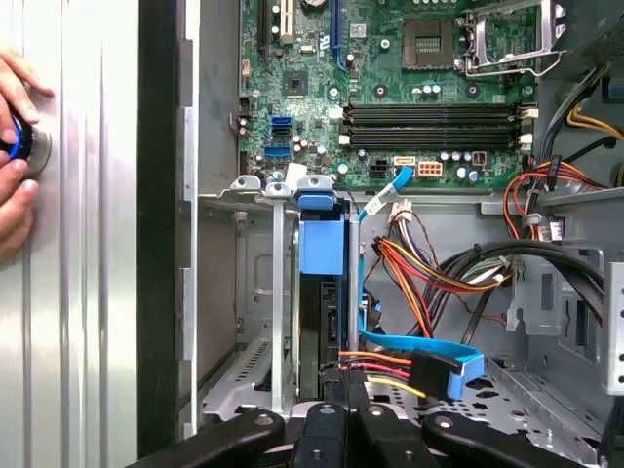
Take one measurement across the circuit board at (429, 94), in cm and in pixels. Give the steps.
Actual span ≈ 24.9 cm
Endpoints: (240, 94), (534, 94)
Apparent span = 534 − 240 = 294 px
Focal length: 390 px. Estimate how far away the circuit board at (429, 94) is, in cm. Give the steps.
Depth = focal length × actual span ÷ apparent span = 390 × 24.9 ÷ 294 = 33.0 cm
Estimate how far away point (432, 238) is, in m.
0.337
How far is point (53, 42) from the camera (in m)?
0.369
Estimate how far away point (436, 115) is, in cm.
31.8
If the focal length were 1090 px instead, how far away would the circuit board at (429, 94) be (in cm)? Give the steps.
Depth = focal length × actual span ÷ apparent span = 1090 × 24.9 ÷ 294 = 92.3 cm
